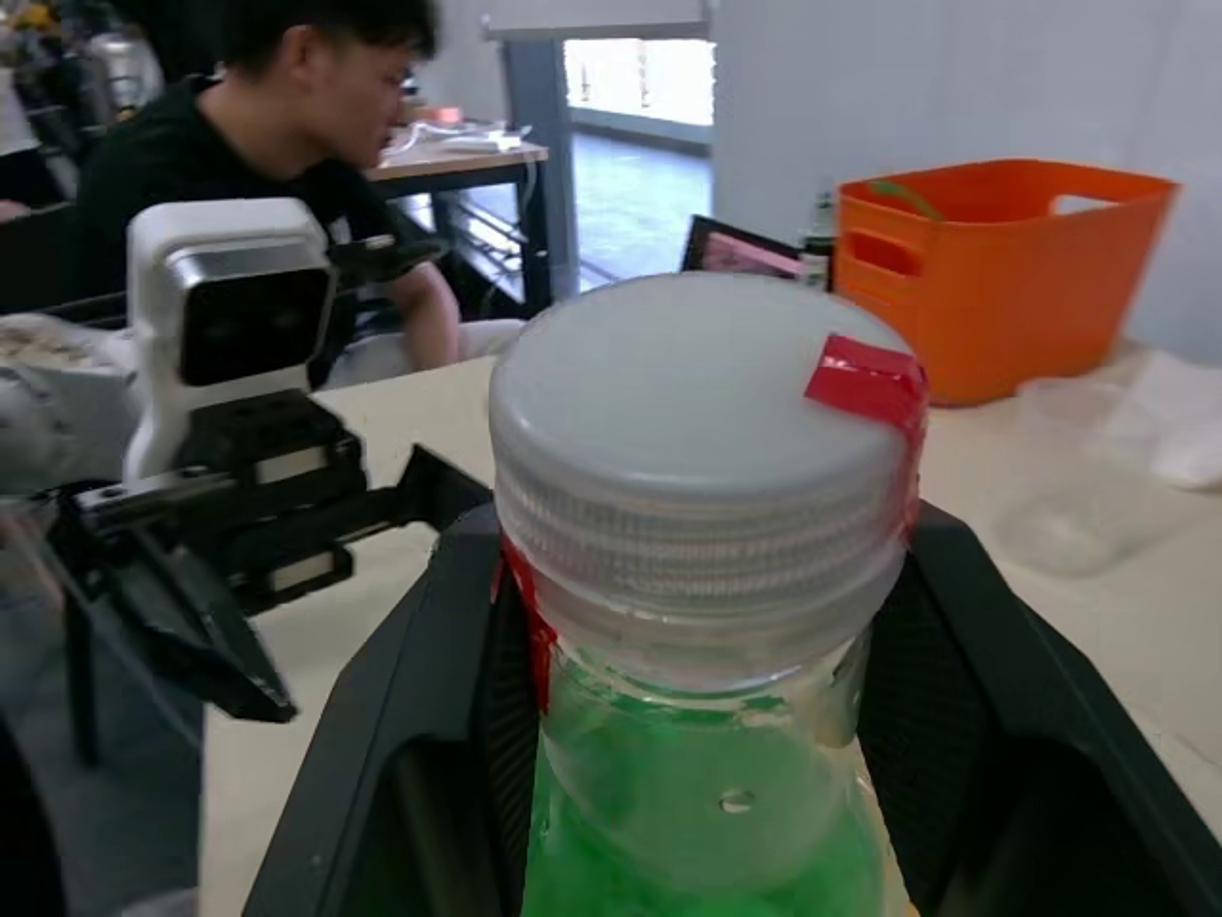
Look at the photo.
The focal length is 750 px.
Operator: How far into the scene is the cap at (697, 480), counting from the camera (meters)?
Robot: Its depth is about 0.056 m.
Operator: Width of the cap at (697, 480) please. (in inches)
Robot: I'd estimate 1.3 in.
